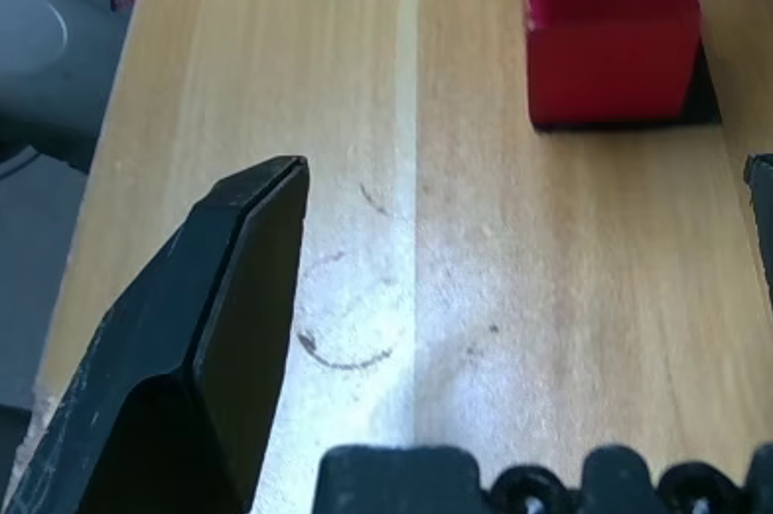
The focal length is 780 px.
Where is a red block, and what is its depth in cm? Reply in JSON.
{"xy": [612, 14], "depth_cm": 17.4}
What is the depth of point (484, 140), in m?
0.205
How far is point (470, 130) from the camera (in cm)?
20.7
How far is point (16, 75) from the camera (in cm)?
40.4
